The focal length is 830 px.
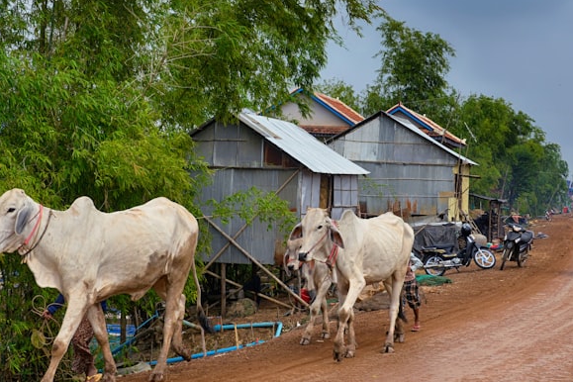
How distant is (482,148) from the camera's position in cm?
6062

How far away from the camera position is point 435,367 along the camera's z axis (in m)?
9.17

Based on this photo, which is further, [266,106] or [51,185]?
[266,106]

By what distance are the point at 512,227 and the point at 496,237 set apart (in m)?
10.1

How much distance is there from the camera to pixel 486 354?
990cm

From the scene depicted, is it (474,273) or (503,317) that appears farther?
(474,273)

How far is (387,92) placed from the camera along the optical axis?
55.4 m

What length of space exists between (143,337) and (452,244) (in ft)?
29.9

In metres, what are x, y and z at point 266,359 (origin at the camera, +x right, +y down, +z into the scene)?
(-0.23, 2.03, 10.11)

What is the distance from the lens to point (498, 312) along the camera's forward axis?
1368cm

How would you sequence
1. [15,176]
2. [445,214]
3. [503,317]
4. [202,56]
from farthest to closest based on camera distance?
[445,214], [202,56], [503,317], [15,176]

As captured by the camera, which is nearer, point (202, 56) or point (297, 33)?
point (202, 56)

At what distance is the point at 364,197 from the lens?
31908 millimetres

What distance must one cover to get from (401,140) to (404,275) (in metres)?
22.2

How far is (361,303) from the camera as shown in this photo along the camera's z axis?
15.2m

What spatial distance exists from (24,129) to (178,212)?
3.18m

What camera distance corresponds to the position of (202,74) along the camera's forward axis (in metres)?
16.5

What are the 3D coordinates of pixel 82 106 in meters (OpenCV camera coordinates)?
(-2.77, -1.16, 11.56)

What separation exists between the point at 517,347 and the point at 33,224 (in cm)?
595

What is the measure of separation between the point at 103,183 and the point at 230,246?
21.8ft

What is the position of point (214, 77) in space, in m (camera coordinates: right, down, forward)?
(-1.43, -2.26, 16.55)

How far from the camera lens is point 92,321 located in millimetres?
8991

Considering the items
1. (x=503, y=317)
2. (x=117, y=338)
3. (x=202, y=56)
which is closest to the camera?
(x=503, y=317)
